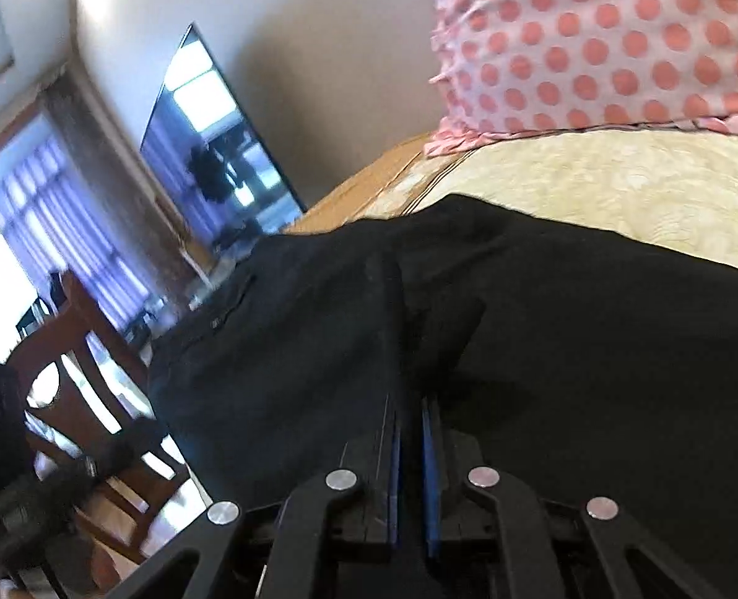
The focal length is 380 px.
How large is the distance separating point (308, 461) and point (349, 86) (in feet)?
2.49

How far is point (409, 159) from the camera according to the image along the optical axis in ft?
1.77

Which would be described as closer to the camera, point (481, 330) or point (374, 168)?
point (481, 330)

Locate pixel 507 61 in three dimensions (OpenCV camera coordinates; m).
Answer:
(0.146, -0.266, 0.342)

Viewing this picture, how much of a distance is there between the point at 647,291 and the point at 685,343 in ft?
0.10

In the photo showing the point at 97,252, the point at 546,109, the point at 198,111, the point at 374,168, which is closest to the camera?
the point at 546,109

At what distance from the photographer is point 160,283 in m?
3.12

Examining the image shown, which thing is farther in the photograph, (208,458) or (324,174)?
(324,174)

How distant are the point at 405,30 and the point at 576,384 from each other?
0.64 metres

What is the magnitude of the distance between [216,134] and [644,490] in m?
1.12

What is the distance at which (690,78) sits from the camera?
0.669 feet

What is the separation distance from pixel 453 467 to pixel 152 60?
1945 millimetres

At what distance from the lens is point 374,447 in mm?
93

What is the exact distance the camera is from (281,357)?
262mm

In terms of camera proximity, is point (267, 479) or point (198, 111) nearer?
point (267, 479)

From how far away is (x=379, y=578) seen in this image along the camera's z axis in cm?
11.8

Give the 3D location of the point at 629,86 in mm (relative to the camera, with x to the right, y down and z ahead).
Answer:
(239, -207, 256)

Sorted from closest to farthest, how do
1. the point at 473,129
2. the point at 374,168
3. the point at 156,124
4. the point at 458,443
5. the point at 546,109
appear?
the point at 458,443
the point at 546,109
the point at 473,129
the point at 374,168
the point at 156,124

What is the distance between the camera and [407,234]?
293 millimetres

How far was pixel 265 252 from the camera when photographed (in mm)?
434

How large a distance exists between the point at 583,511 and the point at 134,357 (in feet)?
2.49

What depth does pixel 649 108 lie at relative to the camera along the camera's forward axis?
0.25 meters

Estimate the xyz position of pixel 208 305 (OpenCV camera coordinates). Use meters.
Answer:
(-0.184, 0.006, 0.410)
